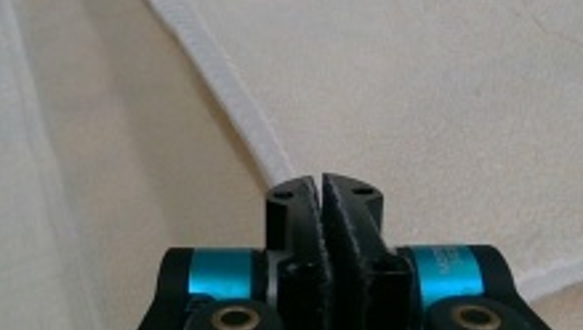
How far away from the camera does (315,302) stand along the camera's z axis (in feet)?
0.265

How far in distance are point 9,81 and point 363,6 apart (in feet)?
0.556

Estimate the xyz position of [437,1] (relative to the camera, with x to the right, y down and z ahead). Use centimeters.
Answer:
(7.1, -8.0, 29.3)

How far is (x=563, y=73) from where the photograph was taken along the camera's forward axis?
9.90 inches

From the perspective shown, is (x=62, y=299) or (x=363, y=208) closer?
(x=363, y=208)

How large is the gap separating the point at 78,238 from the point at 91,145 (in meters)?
0.047

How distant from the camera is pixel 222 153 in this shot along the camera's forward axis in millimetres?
220

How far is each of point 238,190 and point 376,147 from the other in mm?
55

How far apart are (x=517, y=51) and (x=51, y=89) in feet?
0.671

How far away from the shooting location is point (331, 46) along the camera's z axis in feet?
0.876

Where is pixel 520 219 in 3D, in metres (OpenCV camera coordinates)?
(0.075, 0.018, 0.195)

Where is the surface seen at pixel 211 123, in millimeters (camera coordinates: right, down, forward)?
(-32, -16, 231)

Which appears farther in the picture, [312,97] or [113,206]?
[312,97]

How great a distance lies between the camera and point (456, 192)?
0.204 m

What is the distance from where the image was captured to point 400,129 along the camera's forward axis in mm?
228

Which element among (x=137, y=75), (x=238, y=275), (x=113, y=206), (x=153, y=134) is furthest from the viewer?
(x=137, y=75)

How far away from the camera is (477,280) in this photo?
0.266 feet

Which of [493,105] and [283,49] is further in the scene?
[283,49]

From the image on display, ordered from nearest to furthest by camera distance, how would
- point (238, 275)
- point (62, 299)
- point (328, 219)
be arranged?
1. point (238, 275)
2. point (328, 219)
3. point (62, 299)

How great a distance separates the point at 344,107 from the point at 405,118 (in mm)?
24

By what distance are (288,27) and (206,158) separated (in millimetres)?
92

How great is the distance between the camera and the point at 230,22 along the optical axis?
0.925ft

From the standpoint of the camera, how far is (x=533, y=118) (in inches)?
9.10
